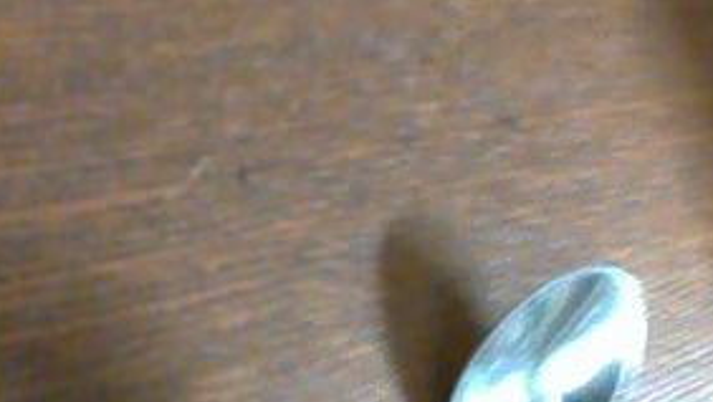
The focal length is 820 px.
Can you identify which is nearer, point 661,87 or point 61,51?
point 61,51

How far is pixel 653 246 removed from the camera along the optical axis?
0.514 feet

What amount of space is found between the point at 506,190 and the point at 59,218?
73 millimetres

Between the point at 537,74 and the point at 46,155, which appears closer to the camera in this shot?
the point at 46,155

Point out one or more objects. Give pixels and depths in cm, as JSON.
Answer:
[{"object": "spoon", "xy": [554, 365], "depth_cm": 13.6}]

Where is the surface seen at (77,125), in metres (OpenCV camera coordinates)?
(-0.038, -0.010, 0.115)

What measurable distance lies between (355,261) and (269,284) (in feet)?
0.05

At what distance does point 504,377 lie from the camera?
0.434ft

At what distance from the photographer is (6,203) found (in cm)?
11.0

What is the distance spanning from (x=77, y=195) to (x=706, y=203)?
0.12 meters

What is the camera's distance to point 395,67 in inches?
5.48

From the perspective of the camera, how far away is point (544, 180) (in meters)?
0.15

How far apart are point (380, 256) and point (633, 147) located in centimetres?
6.2

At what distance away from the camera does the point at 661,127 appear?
0.17 m

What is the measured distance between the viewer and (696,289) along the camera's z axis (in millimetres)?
159

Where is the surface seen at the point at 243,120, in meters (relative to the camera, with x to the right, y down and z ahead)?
(-0.017, -0.012, 0.126)

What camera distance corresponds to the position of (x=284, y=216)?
125 mm

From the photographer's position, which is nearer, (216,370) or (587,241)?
(216,370)
